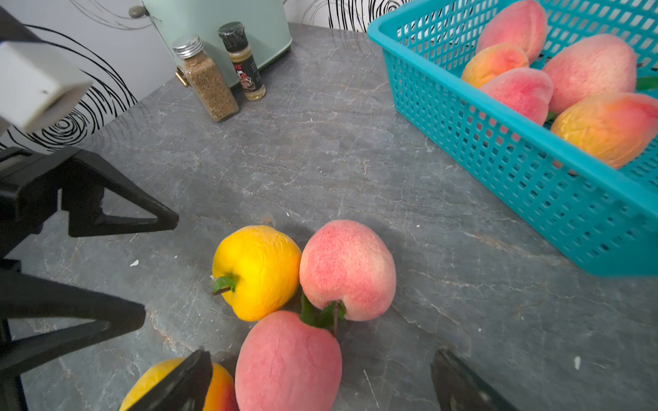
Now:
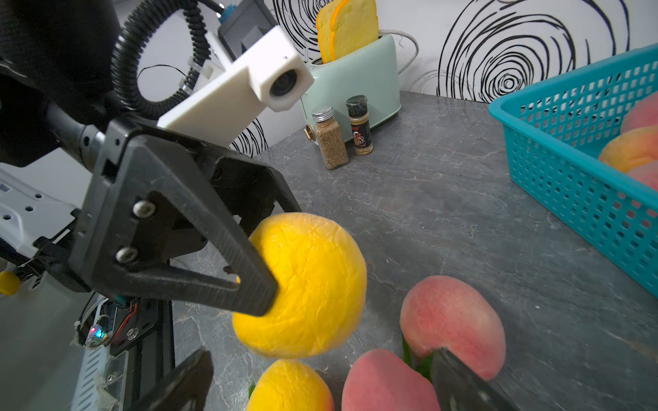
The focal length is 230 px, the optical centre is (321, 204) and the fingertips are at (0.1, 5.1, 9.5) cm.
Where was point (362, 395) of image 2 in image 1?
[249, 371]
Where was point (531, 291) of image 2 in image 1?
[413, 213]
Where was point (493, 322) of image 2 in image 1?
[388, 266]
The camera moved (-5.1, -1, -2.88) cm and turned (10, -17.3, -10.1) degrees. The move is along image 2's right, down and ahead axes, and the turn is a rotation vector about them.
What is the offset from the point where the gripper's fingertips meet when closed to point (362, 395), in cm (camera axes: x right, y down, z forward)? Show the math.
Same point in image 1: (249, 371)
Lens distortion: small
Corrected for the turn = (249, 371) rotated by (-10, 17.3, 10.1) degrees = (282, 415)
Disparity in x = 282 - 362 = -80 px
Pixels from centre = 282 - 321 = -39 px
Depth = (focal length · move right - pixels from centre · move ahead) / disparity = (230 · (-5.1) - (-39) · (-2.88)) / (-80) = (-1173 - 112.32) / (-80) = -1285.32 / (-80) = 16.1 cm
Right of the camera ≈ 2.8 cm
Down from the camera ≈ 12.5 cm
From the fingertips = (right, down, depth) - fingertips = (2.8, 12.5, 16.1) - (0.1, 5.1, 9.5) = (2.7, 7.4, 6.6) cm
Would closing now pinch that exact spot? no
